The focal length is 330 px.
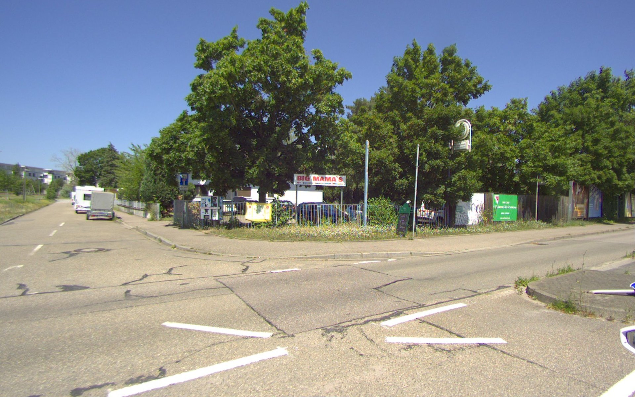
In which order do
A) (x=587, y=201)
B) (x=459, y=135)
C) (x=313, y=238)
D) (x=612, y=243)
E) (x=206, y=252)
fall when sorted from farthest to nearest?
(x=587, y=201), (x=459, y=135), (x=612, y=243), (x=313, y=238), (x=206, y=252)

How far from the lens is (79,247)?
10473 millimetres

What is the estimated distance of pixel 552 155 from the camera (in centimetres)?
2212

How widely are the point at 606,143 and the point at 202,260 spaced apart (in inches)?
1150

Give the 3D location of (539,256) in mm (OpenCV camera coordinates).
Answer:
(6253, 1525, 9278)

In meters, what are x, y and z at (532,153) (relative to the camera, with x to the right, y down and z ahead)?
(13.49, -2.89, 20.68)

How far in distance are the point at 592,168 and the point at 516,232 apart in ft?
47.1

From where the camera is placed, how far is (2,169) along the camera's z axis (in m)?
78.3

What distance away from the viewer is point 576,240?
13655 millimetres

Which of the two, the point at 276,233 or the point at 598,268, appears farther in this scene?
the point at 276,233

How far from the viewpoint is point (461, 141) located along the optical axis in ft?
51.0

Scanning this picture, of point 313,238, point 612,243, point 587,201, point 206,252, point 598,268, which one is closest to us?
point 598,268

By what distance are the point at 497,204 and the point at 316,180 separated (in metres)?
11.5

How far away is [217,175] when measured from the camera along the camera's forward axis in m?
14.9

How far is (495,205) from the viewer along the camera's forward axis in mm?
19200

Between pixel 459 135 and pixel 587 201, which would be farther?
pixel 587 201

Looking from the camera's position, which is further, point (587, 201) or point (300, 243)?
point (587, 201)

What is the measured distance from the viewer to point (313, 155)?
615 inches

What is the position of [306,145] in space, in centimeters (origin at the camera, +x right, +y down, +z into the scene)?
(-69, -268, 1636)

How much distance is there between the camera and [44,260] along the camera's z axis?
8282 millimetres

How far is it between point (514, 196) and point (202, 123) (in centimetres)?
1842

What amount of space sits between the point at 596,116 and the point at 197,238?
30.2m

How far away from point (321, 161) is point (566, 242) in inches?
412
